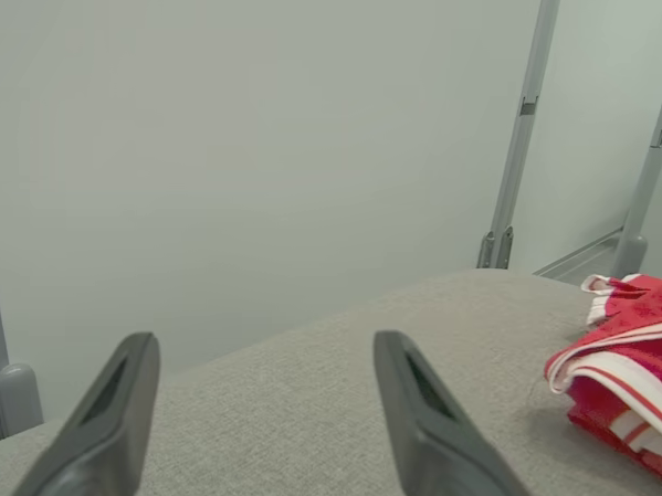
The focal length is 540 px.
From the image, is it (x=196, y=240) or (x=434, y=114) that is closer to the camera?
(x=196, y=240)

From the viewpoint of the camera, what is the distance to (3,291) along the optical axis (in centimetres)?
51.6

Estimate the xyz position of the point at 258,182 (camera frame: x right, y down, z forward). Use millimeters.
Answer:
(-96, -85, 721)

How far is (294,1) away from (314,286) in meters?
0.401

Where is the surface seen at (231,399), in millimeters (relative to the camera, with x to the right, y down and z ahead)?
(-58, 90, 310)

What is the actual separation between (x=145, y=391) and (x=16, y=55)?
0.503m

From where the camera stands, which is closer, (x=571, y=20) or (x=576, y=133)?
(x=571, y=20)

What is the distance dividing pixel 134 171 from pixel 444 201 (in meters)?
0.633

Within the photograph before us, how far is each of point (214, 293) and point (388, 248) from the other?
1.208ft

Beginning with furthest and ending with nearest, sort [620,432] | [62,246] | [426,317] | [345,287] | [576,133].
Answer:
[576,133], [345,287], [62,246], [426,317], [620,432]

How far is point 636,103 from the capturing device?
1.544 m

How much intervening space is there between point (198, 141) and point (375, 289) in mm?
461

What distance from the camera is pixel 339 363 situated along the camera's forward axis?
360 mm

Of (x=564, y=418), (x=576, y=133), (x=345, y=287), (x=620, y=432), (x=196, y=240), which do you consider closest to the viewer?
(x=620, y=432)

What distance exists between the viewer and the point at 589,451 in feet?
0.936

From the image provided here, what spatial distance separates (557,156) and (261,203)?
0.846 metres

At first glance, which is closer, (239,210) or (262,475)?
(262,475)

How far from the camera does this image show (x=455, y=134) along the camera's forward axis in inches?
40.03

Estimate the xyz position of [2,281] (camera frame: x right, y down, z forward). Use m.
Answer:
(-0.329, 0.032, 0.513)

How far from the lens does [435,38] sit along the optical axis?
90.1 centimetres

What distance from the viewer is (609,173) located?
1.584 m

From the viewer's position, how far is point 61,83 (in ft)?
1.679

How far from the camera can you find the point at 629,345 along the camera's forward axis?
279mm
